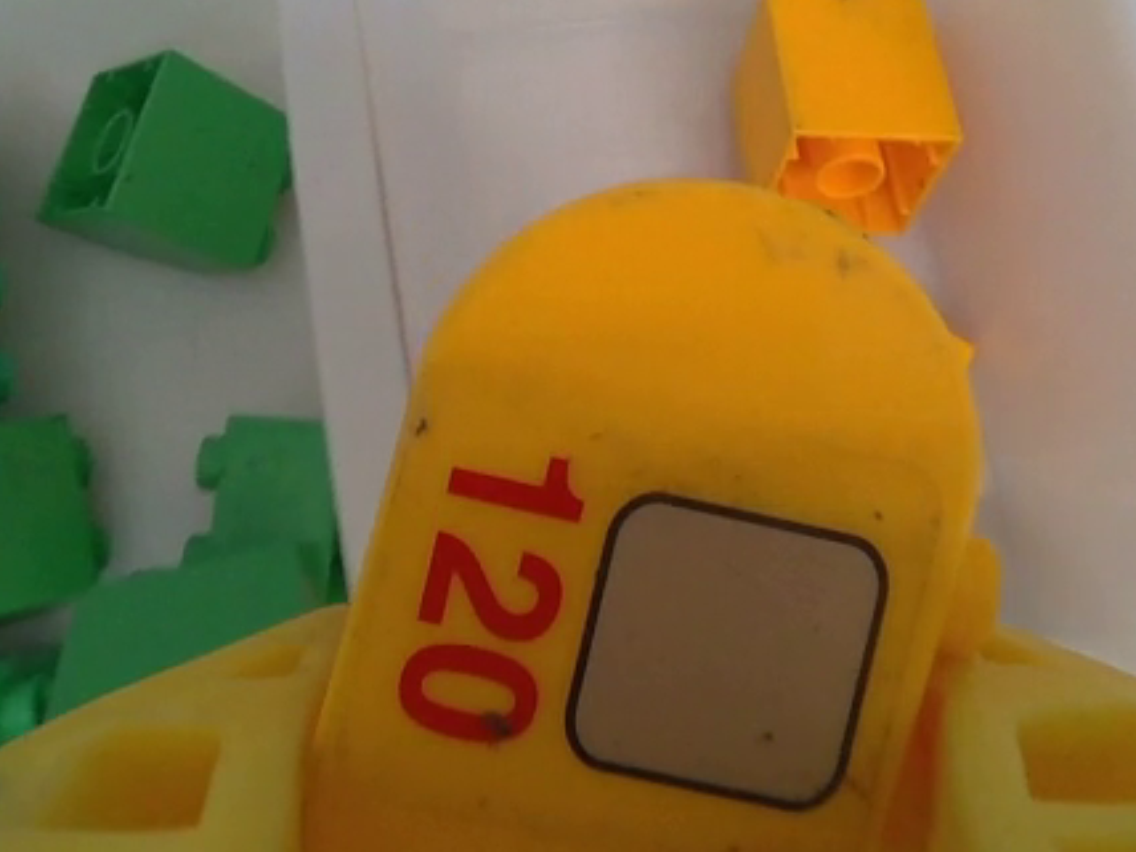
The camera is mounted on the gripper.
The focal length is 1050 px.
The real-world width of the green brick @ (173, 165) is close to 1.6in.
